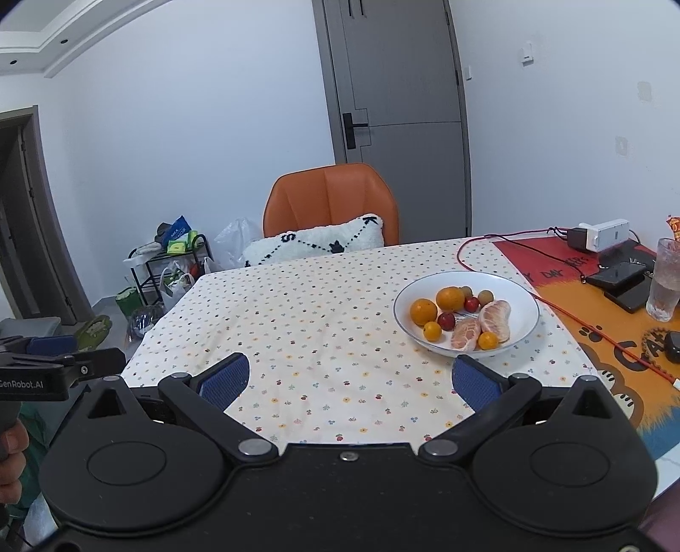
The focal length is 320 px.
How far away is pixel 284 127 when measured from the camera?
181.9cm

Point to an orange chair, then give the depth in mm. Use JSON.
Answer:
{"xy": [332, 204], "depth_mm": 1146}

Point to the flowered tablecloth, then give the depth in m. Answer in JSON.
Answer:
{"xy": [323, 323], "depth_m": 0.493}

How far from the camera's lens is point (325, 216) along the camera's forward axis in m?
1.15

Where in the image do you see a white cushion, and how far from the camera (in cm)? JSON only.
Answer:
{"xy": [315, 242], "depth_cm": 103.7}

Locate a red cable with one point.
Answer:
[565, 312]

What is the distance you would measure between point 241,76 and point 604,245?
208.4 cm

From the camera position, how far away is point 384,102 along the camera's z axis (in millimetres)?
1748

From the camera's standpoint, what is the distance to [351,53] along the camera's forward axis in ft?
5.25

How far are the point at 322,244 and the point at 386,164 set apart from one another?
1137 millimetres

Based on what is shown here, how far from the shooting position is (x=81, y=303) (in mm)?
2101

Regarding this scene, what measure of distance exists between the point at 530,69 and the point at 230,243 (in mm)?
1876

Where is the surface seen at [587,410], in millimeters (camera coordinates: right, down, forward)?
(69, 38, 67)

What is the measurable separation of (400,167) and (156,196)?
1.76 m

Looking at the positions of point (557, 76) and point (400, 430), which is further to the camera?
point (557, 76)

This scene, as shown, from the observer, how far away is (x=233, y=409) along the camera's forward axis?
1.134 ft

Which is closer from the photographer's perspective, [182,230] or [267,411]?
[267,411]

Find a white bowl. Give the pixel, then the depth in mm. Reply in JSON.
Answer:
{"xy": [523, 297], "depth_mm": 417}

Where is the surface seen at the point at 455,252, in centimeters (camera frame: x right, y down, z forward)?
(23.2, -6.1, 66.8)

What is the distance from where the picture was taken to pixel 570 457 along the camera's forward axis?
1.72 inches

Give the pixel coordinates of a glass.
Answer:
(663, 280)

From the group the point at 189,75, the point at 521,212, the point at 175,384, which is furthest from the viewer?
the point at 189,75

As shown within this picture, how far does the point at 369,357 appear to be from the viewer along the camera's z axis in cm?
40.8
